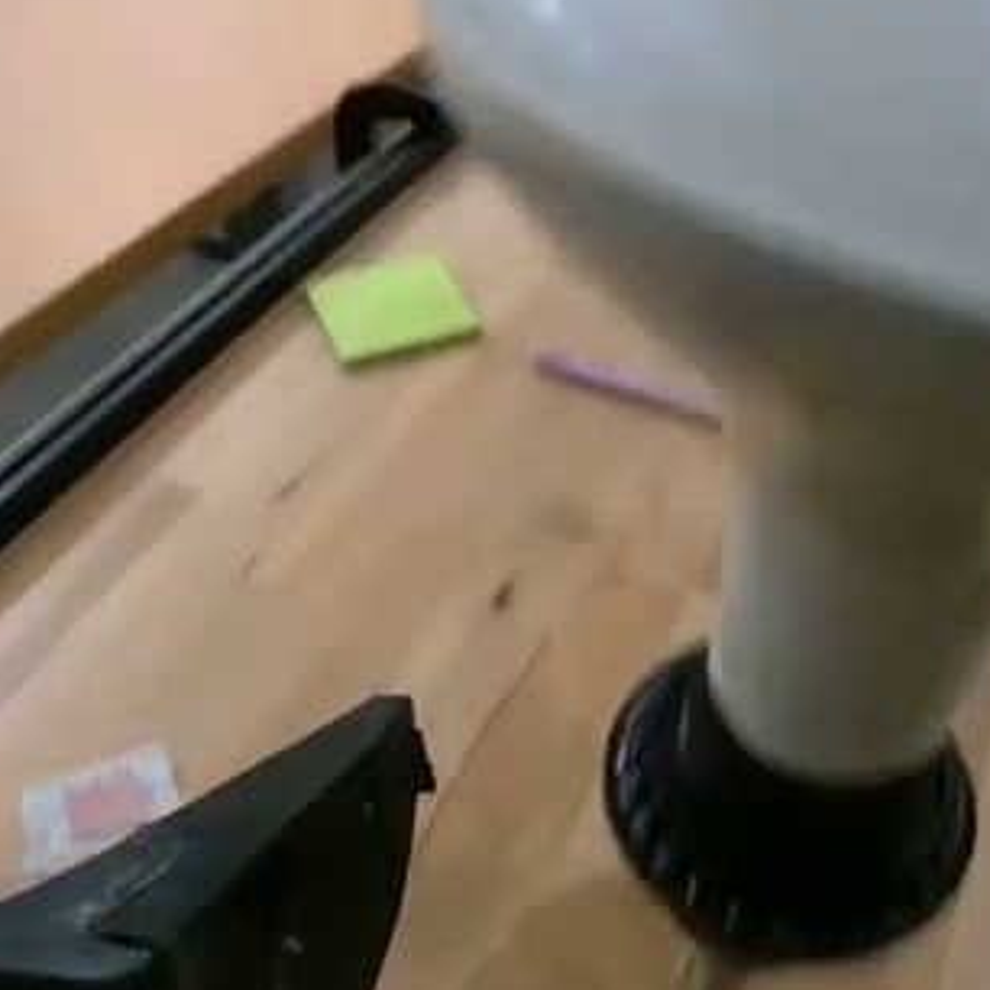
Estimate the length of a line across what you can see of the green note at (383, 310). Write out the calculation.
Real span ≈ 7.2 cm
Edge pixels: (326, 325), (458, 291)
Apparent span = √((458 − 326)² + (325 − 291)²) = 136 px
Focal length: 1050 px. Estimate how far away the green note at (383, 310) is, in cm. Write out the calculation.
Depth = focal length × real span / apparent span = 1050 × 7.2 / 136 = 55.6 cm
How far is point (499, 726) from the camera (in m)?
0.394
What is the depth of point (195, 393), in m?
0.512
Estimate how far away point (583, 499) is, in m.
0.476
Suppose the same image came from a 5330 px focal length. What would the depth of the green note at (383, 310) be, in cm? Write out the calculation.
Depth = focal length × real span / apparent span = 5330 × 7.2 / 136 = 282.2 cm
